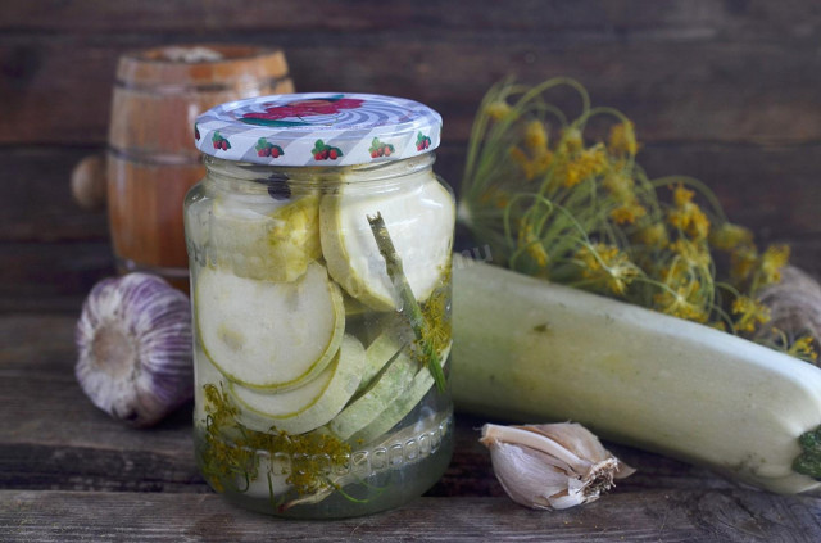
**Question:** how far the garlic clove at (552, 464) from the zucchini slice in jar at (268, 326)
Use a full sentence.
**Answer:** The distance separating the garlic clove at (552, 464) and the zucchini slice in jar at (268, 326) is roughly 110 millimeters.

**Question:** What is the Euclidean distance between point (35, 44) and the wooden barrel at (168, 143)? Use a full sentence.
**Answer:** The 3D distance between point (35, 44) and the wooden barrel at (168, 143) comes to 134 millimeters.

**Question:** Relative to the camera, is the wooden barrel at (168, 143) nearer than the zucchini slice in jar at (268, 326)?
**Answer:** no

